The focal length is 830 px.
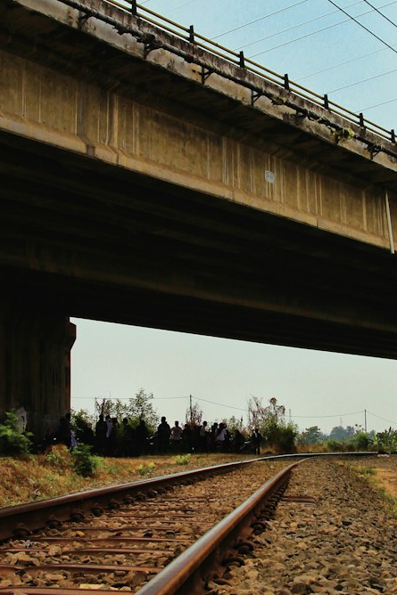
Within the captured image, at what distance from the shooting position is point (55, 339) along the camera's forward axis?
86.7ft

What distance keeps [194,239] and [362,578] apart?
16315mm

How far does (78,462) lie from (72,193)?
5.70 m

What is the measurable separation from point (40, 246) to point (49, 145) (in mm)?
6093

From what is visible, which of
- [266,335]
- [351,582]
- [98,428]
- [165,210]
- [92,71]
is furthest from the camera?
[266,335]

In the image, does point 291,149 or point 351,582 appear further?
point 291,149

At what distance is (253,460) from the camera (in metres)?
25.1

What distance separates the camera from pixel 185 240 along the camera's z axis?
2089cm

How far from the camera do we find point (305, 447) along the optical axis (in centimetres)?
4238

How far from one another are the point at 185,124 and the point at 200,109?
1.62 ft

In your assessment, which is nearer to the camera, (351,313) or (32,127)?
(32,127)

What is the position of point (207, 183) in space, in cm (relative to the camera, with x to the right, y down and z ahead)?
(21, -247, 1795)

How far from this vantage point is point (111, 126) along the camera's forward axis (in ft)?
52.9

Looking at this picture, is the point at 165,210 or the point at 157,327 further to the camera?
the point at 157,327

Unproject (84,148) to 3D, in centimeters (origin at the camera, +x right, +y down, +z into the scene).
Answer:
(-209, -277, 1551)

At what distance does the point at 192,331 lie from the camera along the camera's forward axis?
32769mm

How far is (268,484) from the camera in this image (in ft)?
37.7

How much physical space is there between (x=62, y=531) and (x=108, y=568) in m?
2.47

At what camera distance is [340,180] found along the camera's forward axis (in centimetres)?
2182

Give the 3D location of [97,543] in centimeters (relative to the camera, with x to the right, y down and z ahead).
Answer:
(-76, 188, 643)

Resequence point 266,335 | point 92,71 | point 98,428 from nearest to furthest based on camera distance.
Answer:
point 92,71 < point 98,428 < point 266,335

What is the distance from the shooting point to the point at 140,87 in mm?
16613

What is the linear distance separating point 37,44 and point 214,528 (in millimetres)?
11095
